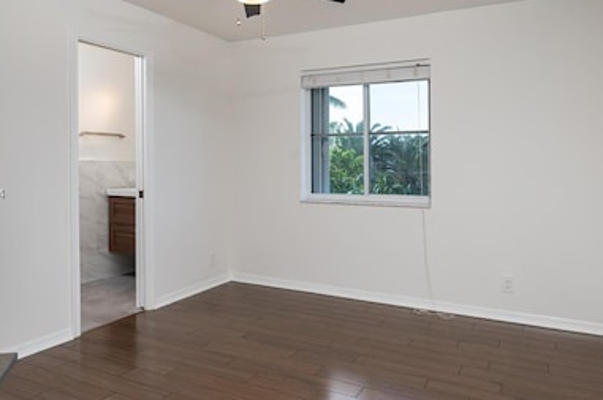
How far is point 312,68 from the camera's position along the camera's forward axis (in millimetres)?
4611

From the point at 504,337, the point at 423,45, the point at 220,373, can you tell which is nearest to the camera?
the point at 220,373

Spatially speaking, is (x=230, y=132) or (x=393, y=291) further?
(x=230, y=132)

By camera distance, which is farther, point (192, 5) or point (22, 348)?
point (192, 5)

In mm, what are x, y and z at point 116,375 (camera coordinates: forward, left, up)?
(2847, 1094, -1040)

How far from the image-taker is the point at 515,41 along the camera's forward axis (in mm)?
3717

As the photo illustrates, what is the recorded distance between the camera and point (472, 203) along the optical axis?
12.9ft

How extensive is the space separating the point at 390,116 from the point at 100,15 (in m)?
2.56

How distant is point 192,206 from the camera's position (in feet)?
15.1

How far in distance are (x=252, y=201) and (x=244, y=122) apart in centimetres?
84

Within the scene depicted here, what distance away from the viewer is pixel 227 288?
4.83 m

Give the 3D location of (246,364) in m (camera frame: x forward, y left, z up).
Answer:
(2.99, 0.34, -1.03)

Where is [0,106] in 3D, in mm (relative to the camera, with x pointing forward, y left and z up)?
(2991, 1871, 582)

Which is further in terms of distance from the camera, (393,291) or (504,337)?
(393,291)

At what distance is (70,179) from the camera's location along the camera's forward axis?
3.44m

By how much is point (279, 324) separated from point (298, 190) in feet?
4.87

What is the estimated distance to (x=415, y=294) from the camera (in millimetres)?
4177

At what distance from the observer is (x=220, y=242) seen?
5.01 m

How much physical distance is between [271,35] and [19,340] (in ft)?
11.1

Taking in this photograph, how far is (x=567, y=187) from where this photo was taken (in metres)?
3.58

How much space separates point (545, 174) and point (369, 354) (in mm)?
1952

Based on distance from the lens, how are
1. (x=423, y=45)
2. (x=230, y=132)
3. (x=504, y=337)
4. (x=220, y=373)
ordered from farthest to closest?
1. (x=230, y=132)
2. (x=423, y=45)
3. (x=504, y=337)
4. (x=220, y=373)

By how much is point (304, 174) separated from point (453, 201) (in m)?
1.50
